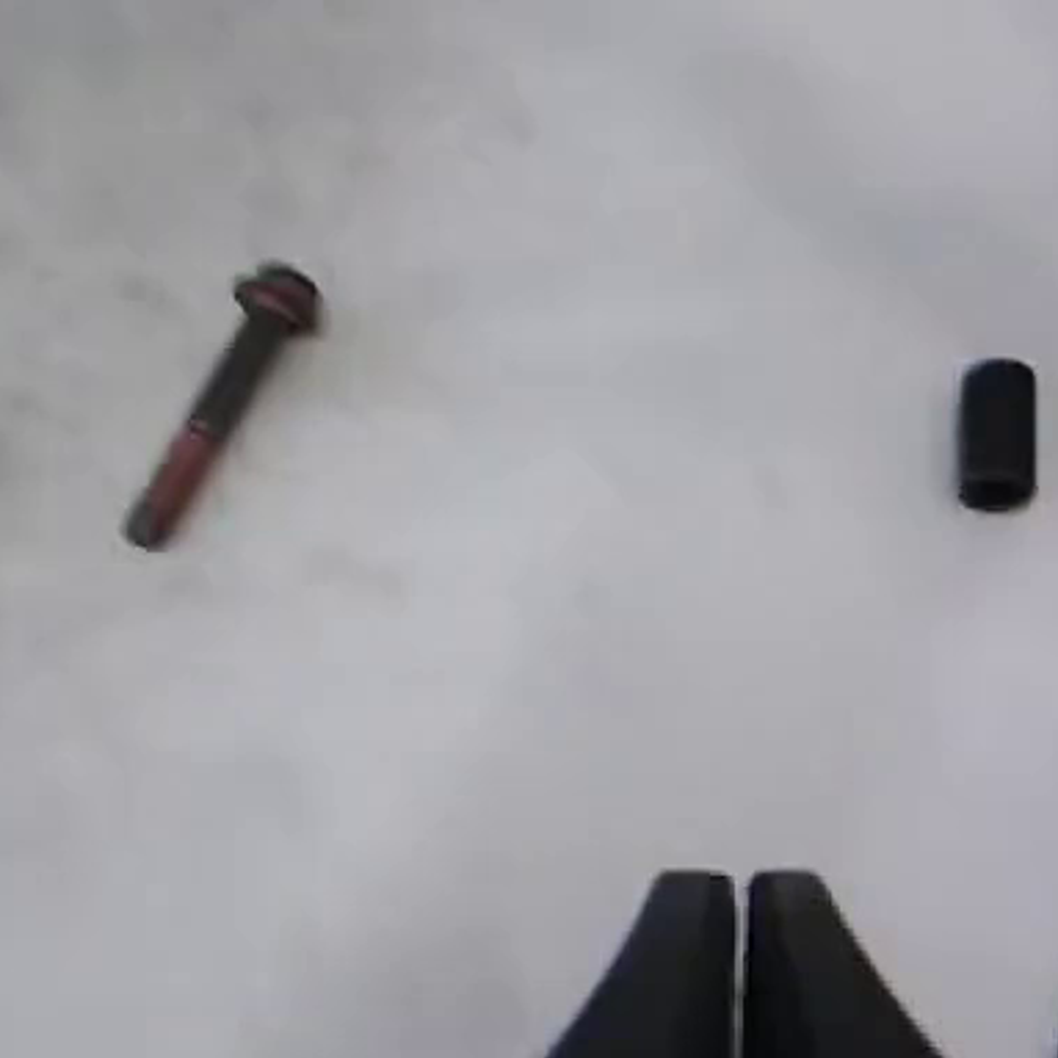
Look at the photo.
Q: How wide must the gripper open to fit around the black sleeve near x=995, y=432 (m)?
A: That'd be about 0.018 m.
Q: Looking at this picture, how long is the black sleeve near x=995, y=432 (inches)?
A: Maybe 1.4 in.
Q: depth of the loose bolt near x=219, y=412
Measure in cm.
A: The loose bolt near x=219, y=412 sits about 30.5 cm away.
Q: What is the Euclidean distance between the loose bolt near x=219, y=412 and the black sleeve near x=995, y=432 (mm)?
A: approx 175 mm
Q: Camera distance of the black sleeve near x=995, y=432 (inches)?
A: Estimated at 12.3 in.
